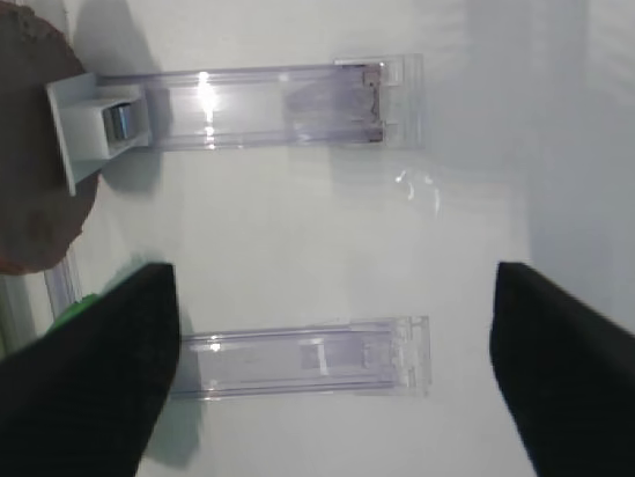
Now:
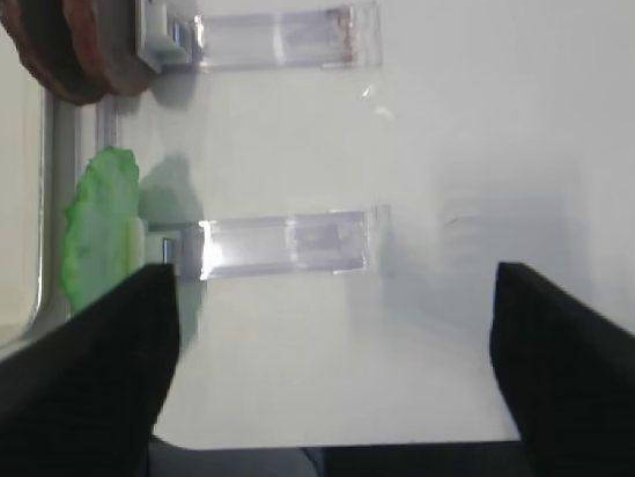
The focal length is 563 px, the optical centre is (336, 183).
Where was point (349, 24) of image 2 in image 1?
[379, 86]
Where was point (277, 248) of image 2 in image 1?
[287, 363]
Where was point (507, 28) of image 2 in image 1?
[610, 91]
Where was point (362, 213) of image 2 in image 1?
[393, 321]
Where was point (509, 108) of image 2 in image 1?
[595, 202]
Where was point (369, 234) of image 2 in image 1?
[399, 348]
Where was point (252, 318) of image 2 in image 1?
[262, 433]
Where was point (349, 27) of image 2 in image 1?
[379, 90]
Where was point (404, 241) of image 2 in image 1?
[441, 356]
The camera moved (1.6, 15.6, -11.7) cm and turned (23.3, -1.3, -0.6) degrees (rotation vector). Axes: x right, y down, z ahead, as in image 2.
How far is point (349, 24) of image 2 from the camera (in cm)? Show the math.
Same point in image 1: (379, 86)
Lens distortion: small
With the camera's turn undone = (379, 86) rotated by (-23.3, 1.3, 0.6) degrees = (393, 319)
Shift in y = 319 − 24 = 295 px
Pixels from centre = 319 − 183 = 136 px
Depth = (focal length × move down − pixels from centre × move ahead) / shift = (563 × 15.6 − 136 × (-11.7)) / 295 = (8782.8 − (-1591.2)) / 295 = 10374 / 295 = 35.2 cm
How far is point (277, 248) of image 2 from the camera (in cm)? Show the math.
Same point in image 1: (287, 363)
Lens distortion: small
With the camera's turn undone = (287, 363) rotated by (-23.3, 1.3, 0.6) degrees = (285, 671)
Shift in y = 671 − 248 = 423 px
Pixels from centre = 671 − 183 = 488 px
Depth = (focal length × move down − pixels from centre × move ahead) / shift = (563 × 15.6 − 488 × (-11.7)) / 423 = (8782.8 − (-5709.6)) / 423 = 14492.4 / 423 = 34.3 cm
